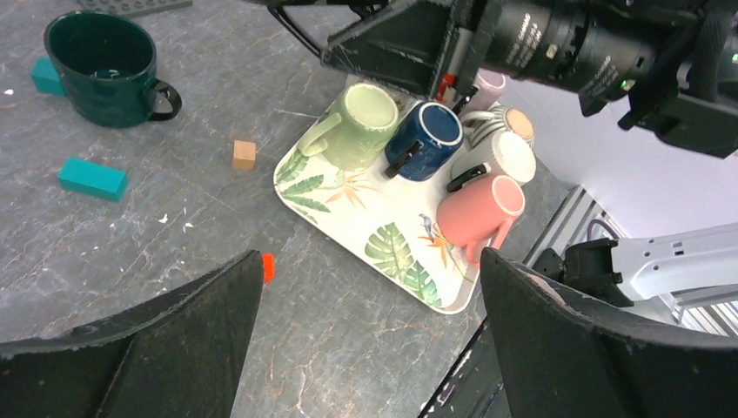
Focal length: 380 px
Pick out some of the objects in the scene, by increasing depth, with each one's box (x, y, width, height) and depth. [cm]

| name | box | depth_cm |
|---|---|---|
| teal block | [57, 158, 70, 44] | 35.9 |
| teal block | [30, 57, 36, 40] | 38.6 |
| dark green mug | [44, 10, 138, 118] | 41.6 |
| wooden cube | [232, 140, 24, 30] | 44.4 |
| light green mug | [298, 83, 101, 88] | 45.4 |
| pink mug | [437, 175, 89, 91] | 48.1 |
| dark blue mug | [384, 102, 79, 79] | 49.3 |
| white leaf-print tray | [273, 145, 206, 169] | 51.4 |
| white mug | [447, 131, 89, 61] | 53.1 |

